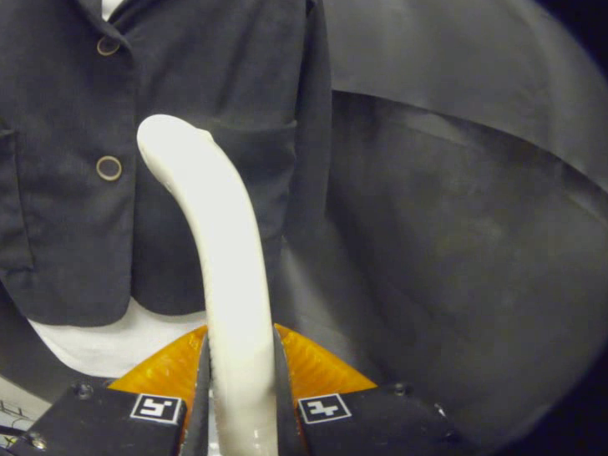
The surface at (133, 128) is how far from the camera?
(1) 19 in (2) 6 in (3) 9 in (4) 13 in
2
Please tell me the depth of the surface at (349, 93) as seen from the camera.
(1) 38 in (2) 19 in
2
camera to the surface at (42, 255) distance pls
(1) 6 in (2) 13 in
1
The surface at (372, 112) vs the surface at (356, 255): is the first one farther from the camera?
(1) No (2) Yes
1
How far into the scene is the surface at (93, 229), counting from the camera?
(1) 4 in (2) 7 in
2
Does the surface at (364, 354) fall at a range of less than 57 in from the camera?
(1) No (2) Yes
2
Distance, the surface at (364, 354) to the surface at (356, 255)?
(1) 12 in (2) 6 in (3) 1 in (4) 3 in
1
